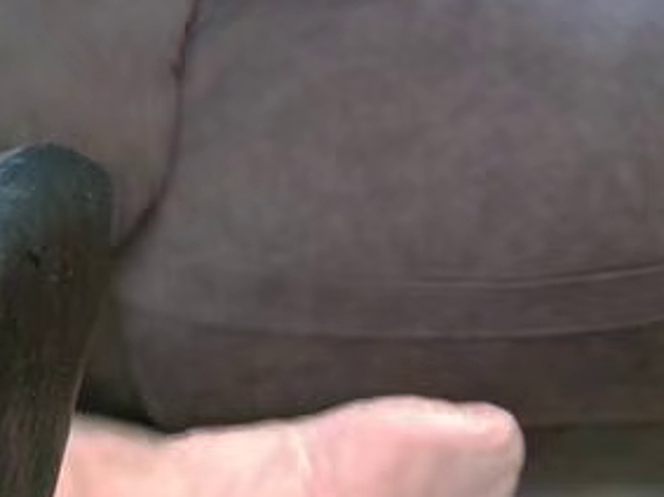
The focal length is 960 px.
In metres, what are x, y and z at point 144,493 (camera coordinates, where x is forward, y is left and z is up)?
(0.574, 0.109, -0.141)

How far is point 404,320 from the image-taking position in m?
0.573

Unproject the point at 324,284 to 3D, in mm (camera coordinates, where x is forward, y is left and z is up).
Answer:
(564, 4, -20)

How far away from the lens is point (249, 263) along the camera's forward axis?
0.561m

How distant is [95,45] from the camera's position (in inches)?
21.11

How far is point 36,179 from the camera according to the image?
8.8 centimetres

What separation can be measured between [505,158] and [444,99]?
5.5 centimetres

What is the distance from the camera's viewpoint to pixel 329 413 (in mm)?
609

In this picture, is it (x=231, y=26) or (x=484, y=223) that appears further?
(x=231, y=26)

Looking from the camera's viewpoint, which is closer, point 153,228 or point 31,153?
point 31,153

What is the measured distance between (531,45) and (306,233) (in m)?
0.196

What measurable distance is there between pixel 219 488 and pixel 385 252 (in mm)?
168

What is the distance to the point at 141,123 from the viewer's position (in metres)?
0.542

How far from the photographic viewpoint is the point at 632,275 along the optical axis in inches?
22.27

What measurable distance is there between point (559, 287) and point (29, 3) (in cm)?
34.7

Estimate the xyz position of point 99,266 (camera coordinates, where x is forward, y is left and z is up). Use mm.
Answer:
(103, 25, -2)

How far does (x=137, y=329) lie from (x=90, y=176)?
1.622ft

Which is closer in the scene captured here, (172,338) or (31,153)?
(31,153)

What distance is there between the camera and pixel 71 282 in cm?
9.0

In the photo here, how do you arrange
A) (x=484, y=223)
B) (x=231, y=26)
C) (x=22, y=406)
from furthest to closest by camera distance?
(x=231, y=26) > (x=484, y=223) > (x=22, y=406)

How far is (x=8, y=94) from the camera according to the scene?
48.5 cm

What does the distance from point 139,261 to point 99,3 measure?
0.512ft

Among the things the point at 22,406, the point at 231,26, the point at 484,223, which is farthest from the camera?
the point at 231,26
